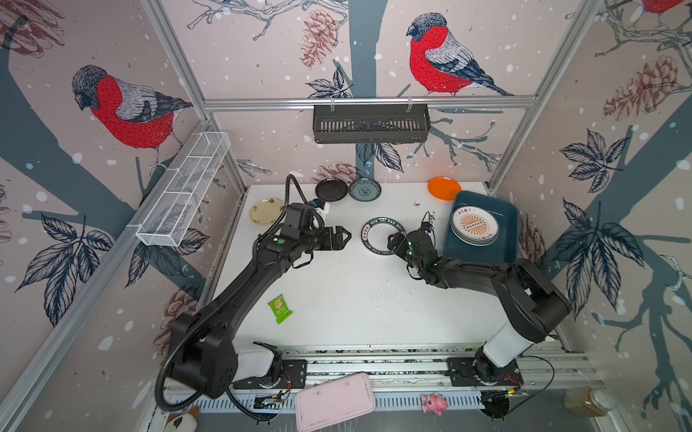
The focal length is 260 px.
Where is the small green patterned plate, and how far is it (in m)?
(362, 188), 1.211 m
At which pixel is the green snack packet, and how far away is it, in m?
(278, 304), 0.861 m
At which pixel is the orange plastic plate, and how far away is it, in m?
(446, 188), 1.205 m
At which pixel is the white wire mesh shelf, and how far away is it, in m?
(164, 225), 0.706 m
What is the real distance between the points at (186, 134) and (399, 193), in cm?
85.2
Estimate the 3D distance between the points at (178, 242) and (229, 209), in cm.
52.0
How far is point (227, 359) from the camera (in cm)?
42.0
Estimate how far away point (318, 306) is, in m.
0.875
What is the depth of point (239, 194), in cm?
126.6
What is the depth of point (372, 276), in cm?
93.8
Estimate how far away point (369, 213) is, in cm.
113.1
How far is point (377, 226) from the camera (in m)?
1.071
